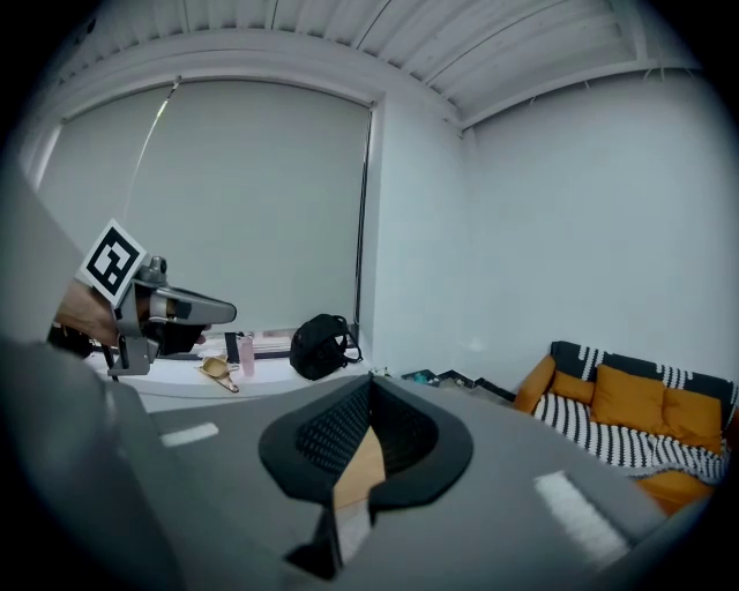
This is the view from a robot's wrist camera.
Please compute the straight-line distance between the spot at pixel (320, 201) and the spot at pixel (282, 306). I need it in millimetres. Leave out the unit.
770

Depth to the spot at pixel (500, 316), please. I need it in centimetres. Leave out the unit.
129.0

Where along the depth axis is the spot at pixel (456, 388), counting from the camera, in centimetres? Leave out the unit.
144.3

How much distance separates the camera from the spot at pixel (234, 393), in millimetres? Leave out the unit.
732

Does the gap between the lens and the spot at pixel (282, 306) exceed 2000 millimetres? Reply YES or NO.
NO

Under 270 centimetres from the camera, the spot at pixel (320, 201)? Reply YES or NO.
YES

